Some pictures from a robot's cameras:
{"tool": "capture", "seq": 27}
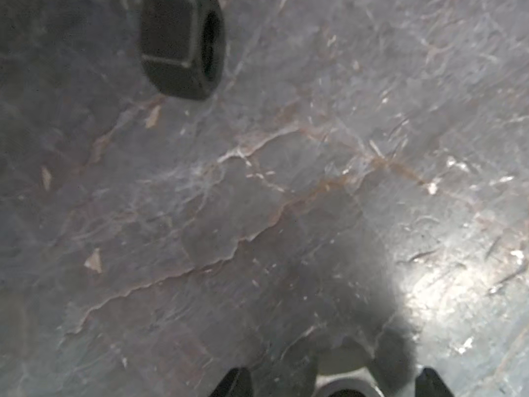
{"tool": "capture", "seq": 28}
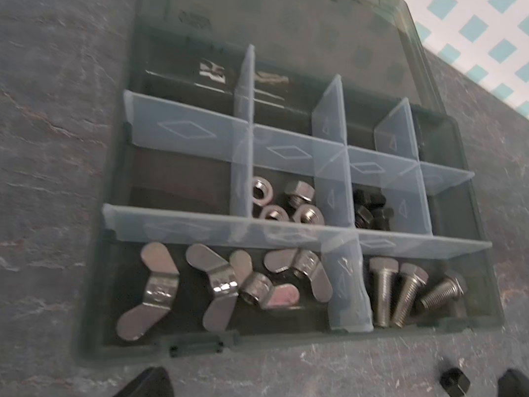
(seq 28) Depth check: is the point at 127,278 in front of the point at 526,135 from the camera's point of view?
yes
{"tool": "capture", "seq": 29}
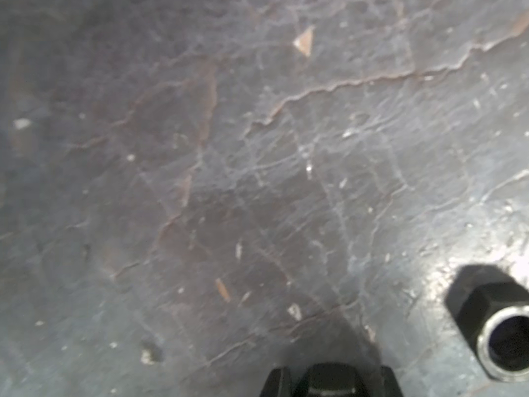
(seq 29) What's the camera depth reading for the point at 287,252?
about 4in
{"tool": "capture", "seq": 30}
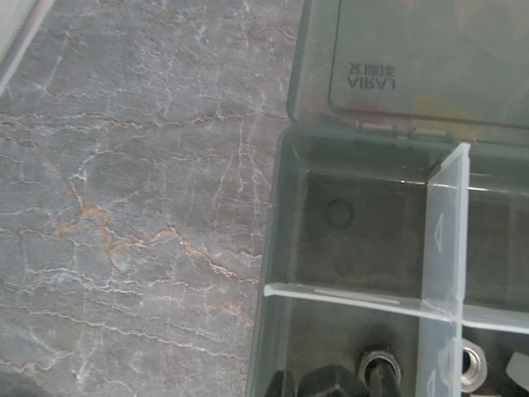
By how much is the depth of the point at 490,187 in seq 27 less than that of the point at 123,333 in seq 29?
1in
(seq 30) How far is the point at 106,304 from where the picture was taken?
about 8in
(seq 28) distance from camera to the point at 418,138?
about 14in
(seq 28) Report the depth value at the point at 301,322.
about 9in
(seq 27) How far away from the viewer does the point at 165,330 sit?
about 4in
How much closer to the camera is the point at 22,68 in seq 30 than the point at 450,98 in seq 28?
7in
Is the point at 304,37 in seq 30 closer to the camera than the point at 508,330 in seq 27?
no
